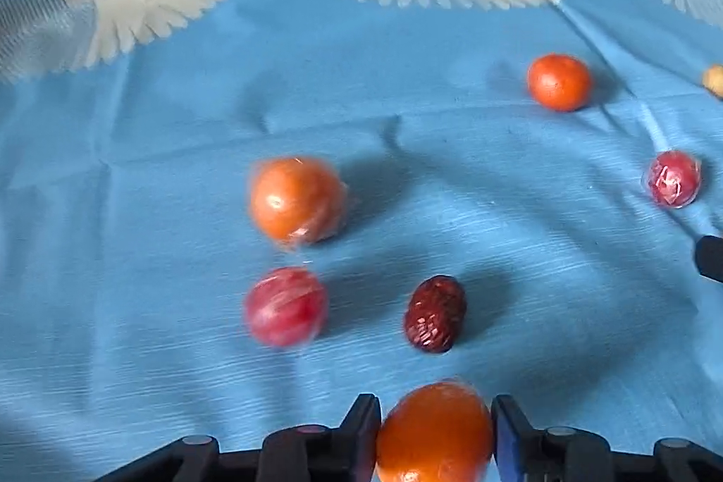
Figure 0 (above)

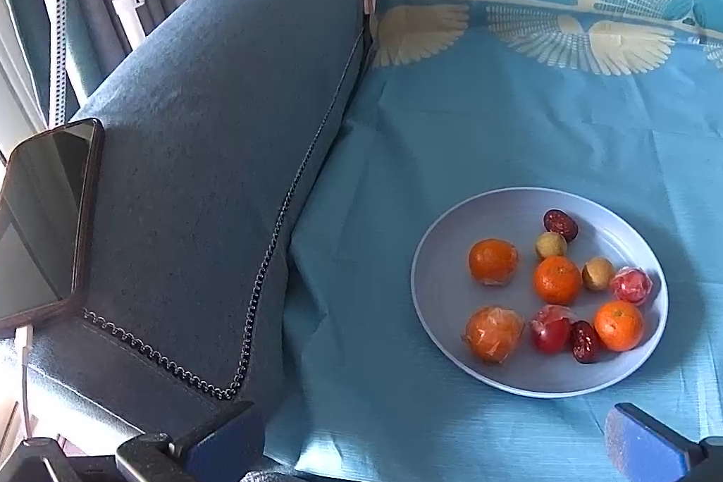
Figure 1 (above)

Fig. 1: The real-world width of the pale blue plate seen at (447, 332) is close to 20 centimeters.
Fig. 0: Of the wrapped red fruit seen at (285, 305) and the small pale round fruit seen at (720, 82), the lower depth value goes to the wrapped red fruit.
